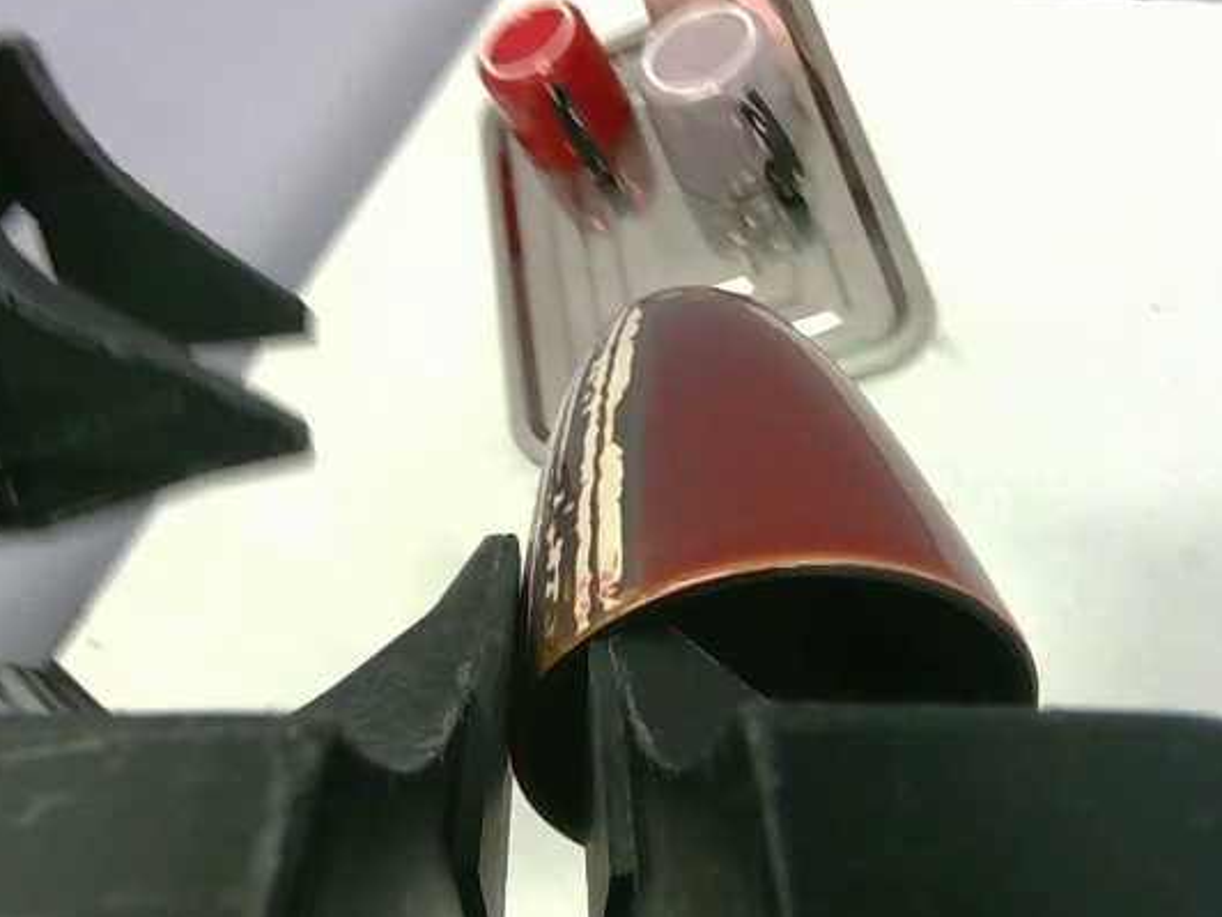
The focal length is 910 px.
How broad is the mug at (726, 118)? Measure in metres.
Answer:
about 0.086 m
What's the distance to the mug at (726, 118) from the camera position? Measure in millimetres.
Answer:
about 538 mm
